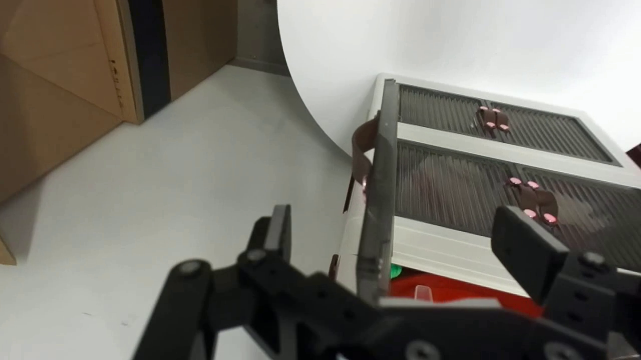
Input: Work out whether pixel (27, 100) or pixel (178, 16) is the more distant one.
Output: Pixel (178, 16), by depth.
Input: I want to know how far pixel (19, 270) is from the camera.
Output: About 69.6 centimeters.
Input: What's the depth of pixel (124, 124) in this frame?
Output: Maybe 114.3 centimeters.
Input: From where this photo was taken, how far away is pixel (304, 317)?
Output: I'd say 8.8 centimeters.
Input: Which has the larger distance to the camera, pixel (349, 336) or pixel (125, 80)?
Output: Pixel (125, 80) is the farther one.
